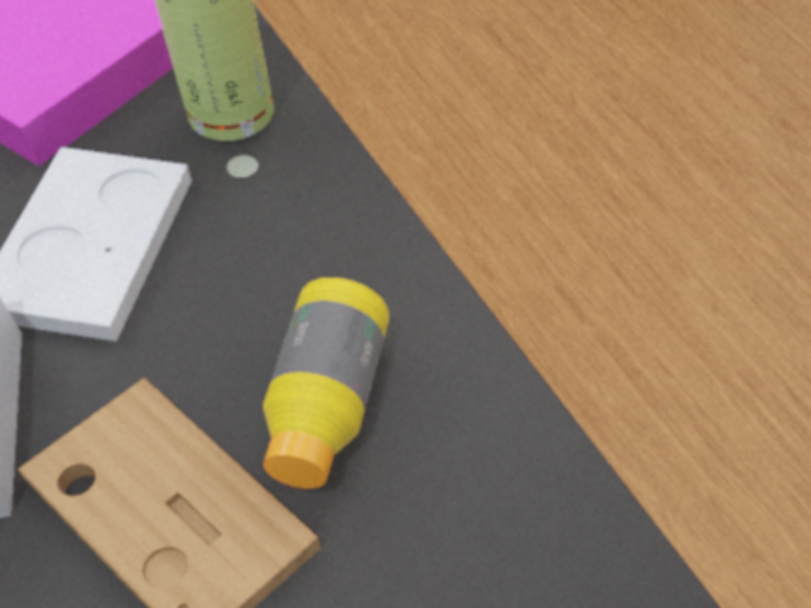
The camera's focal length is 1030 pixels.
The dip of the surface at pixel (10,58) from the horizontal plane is 1°.
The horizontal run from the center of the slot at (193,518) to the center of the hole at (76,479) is 6.2cm.
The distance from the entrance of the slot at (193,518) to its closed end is 0.6cm.
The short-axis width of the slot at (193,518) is 0.8cm.
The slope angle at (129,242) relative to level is 0°.
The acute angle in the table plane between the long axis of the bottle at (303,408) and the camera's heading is 15°.
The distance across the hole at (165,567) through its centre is 2.1cm.
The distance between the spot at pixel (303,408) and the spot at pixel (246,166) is 21.5cm.
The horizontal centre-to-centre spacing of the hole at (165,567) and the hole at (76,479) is 6.7cm.
